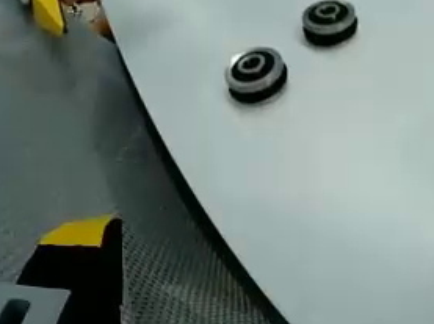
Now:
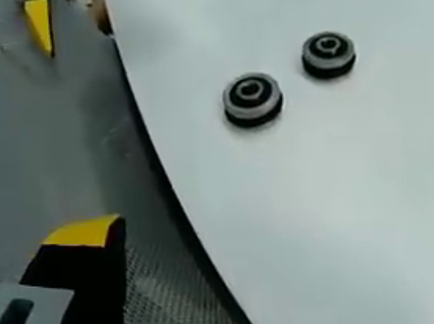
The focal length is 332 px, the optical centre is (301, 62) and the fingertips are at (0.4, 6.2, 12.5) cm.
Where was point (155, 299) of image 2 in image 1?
[183, 302]
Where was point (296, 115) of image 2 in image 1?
[301, 85]
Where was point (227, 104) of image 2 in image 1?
[230, 80]
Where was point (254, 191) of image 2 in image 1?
[265, 167]
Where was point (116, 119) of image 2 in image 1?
[129, 132]
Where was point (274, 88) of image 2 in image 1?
[277, 59]
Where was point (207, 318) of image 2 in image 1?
[242, 318]
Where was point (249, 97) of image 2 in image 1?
[251, 71]
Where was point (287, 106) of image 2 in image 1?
[291, 78]
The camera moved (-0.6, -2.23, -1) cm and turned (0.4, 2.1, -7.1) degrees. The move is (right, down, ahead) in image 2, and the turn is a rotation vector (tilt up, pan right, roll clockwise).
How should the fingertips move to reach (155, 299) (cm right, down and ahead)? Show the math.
In image 1: (183, 302)
Lens distortion: too large to triangulate
Depth ≈ 13.3 cm
Right of the camera ≈ -7.9 cm
Down from the camera ≈ 12.9 cm
Offset = (right, down, depth) − fingertips = (-7.9, 12.9, 13.3) − (0.4, 6.2, 12.5) = (-8.3, 6.7, 0.8) cm
If I closed now, would that point be between the fingertips? no
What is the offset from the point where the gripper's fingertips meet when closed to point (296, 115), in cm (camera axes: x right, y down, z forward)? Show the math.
In image 1: (301, 85)
Lens distortion: small
With the camera's turn undone = (301, 85) rotated by (-0.4, -2.1, 7.1) degrees = (286, 86)
Parallax in y = 86 − 115 = -29 px
Pixels from centre = 86 − 62 = 24 px
Depth = (focal length × move down − pixels from centre × move ahead) ÷ parallax = (332 × (-2.23) − 24 × (-1)) ÷ (-29) = (-740.36 − (-24)) ÷ (-29) = -716.36 ÷ (-29) = 24.7 cm
Right of the camera = (x − centre x) × depth ÷ focal length = (296 − 301) × 24.7 ÷ 332 = -0.4 cm
Down from the camera = (y − centre y) × depth ÷ focal length = (115 − 62) × 24.7 ÷ 332 = 3.9 cm
Offset = (right, down, depth) − fingertips = (-0.4, 3.9, 24.7) − (0.4, 6.2, 12.5) = (-0.8, -2.3, 12.2) cm
If I closed now, would that point be between the fingertips? no
